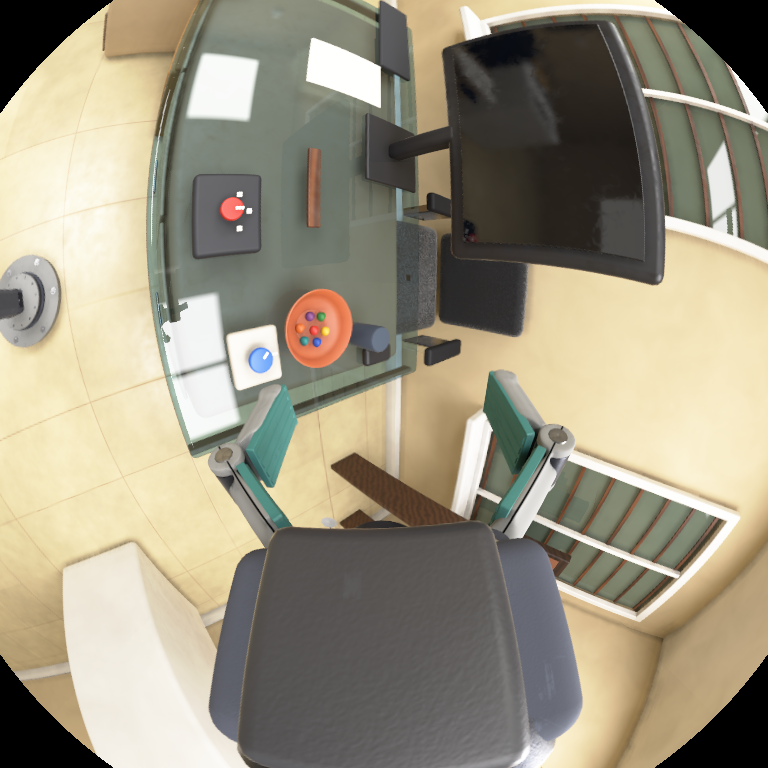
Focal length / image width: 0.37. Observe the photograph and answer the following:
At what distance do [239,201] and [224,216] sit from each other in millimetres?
42

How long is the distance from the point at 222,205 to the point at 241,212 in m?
0.04

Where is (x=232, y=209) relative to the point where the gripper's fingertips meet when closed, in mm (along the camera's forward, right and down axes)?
(273, -287, -335)

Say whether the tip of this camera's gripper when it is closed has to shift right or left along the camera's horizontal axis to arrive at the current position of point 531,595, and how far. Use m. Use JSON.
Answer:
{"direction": "right", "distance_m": 0.026}

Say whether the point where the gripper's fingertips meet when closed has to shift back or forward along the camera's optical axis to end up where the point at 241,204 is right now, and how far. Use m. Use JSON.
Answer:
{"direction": "forward", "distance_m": 0.281}

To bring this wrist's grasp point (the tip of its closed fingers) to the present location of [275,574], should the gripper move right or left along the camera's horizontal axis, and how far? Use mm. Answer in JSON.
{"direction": "left", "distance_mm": 16}

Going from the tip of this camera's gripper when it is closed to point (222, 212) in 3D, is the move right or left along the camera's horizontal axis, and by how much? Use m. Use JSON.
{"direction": "left", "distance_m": 0.302}

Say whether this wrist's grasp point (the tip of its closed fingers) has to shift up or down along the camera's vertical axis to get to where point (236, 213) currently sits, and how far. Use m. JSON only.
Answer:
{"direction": "up", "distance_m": 0.329}

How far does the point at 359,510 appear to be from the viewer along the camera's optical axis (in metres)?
2.27

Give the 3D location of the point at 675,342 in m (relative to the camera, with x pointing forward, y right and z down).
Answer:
(0.755, 1.273, -0.181)

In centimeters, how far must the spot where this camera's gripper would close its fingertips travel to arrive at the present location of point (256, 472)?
7.0

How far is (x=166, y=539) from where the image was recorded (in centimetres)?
109.5

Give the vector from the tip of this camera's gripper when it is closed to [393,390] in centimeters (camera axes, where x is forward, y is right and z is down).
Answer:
(191.8, 6.7, 4.1)

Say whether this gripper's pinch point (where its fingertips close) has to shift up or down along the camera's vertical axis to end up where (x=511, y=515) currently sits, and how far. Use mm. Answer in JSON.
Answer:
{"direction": "down", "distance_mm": 31}

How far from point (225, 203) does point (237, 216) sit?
0.04 meters

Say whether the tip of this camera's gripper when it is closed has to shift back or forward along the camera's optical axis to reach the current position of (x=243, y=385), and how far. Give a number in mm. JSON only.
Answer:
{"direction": "forward", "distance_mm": 439}

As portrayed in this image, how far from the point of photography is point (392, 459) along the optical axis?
2.30 metres

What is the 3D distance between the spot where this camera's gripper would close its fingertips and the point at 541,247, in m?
0.57

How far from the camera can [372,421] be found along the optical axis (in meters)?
2.10

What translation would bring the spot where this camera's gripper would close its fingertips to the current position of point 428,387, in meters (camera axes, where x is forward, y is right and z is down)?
(1.752, 0.297, 0.017)
